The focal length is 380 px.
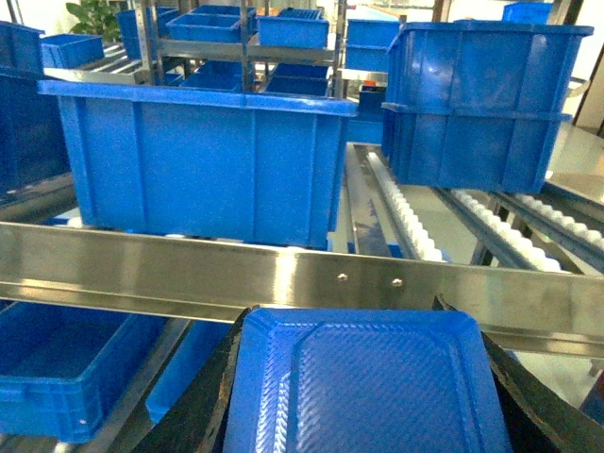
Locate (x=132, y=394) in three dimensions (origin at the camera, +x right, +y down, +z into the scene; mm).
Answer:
(-410, 366, 881)

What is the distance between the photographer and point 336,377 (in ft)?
0.215

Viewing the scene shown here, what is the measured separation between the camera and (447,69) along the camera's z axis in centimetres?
76.7

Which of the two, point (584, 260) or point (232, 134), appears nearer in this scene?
point (232, 134)

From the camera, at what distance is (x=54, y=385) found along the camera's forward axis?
0.708 meters

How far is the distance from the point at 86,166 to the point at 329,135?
278 mm

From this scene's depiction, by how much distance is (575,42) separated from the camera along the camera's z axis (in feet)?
2.317

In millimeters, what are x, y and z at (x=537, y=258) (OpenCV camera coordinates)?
(297, 29, 495)

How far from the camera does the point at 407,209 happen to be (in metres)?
0.660

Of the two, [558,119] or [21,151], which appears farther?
[558,119]

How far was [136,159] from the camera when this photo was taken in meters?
0.423

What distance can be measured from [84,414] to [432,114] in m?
0.925

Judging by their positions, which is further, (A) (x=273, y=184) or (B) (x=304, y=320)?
(A) (x=273, y=184)

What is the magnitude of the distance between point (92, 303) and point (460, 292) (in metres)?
0.411

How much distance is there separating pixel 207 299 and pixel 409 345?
38.1 centimetres

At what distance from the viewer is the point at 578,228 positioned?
0.641 metres

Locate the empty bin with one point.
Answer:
(57, 369)

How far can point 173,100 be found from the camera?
395 mm
